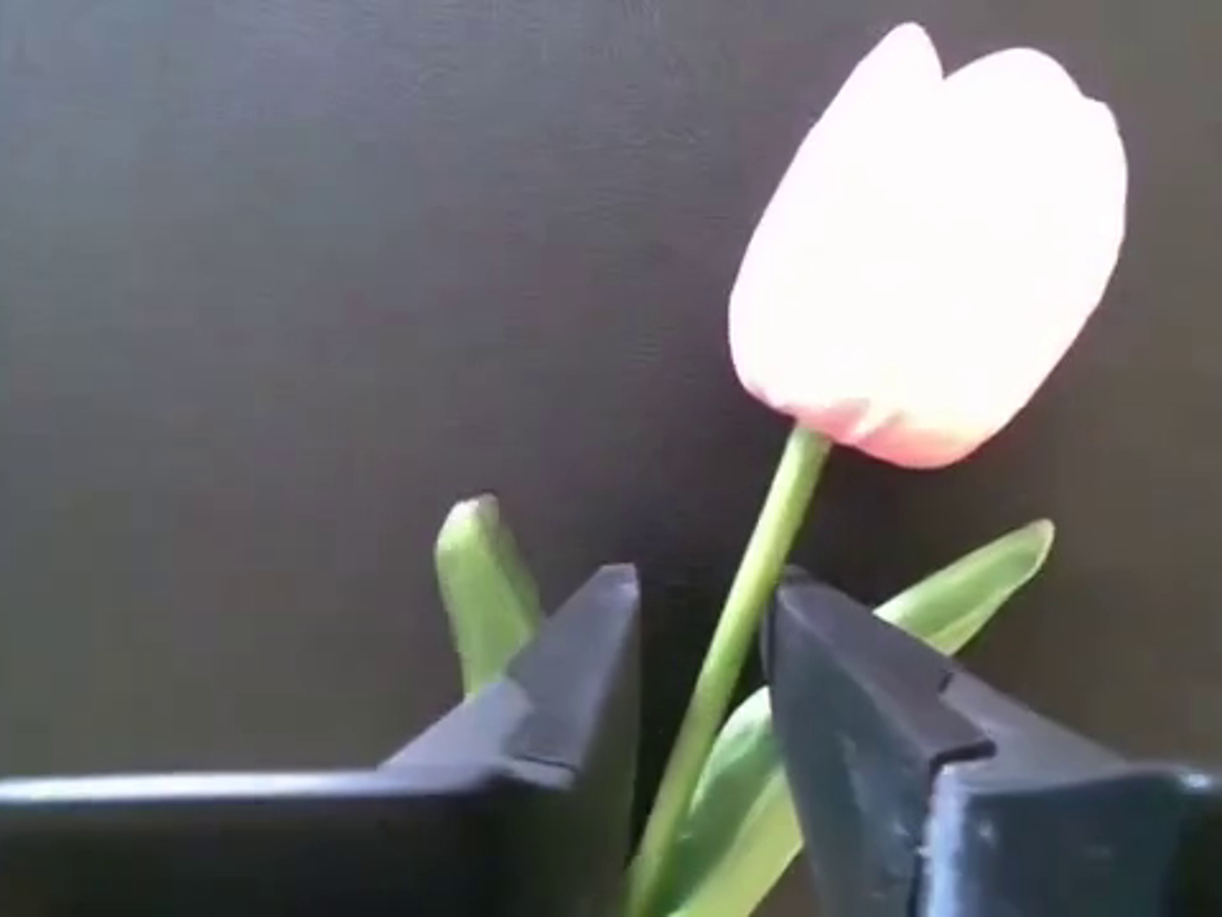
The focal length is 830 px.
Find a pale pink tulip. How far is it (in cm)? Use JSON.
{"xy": [925, 243], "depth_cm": 9.0}
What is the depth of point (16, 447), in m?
0.13
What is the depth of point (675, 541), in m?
0.12
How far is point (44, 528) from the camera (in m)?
0.13
